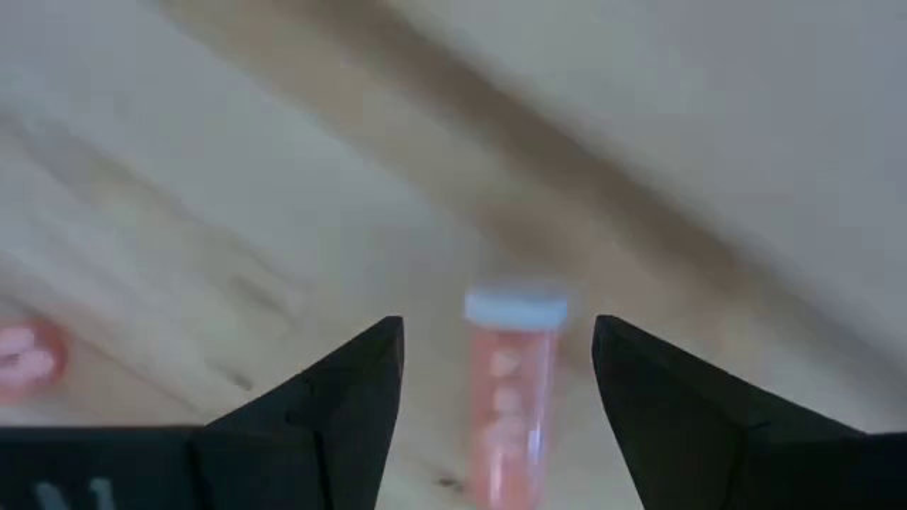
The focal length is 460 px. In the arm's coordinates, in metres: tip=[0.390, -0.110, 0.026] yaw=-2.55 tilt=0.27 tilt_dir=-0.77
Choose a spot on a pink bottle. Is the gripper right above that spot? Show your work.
Pink bottle: pixel (515, 313)
Spot straight below the gripper: (500, 304)
Gap right in the image ≈ 0.005 m
Gap up in the image ≈ -0.003 m
Image right, in the arm's axes = (cos(yaw), sin(yaw)) = (cos(-2.55), sin(-2.55)) = (-0.830, -0.558)
Image up, in the arm's axes = (-sin(yaw), cos(yaw)) = (0.558, -0.830)
Move = gap right · image right + gap up · image up = 0.005 · (-0.830, -0.558) + (-0.003) · (0.558, -0.830) = (-0.006, 0.000) m
Target = tip + move = (0.390, -0.110) + (-0.006, 0.000) = (0.384, -0.110) m
Length of the move = √((-0.006)² + 0.000²) = 0.006 m
Lined up (within 0.02 m)? 0.006 < 0.02, so yes
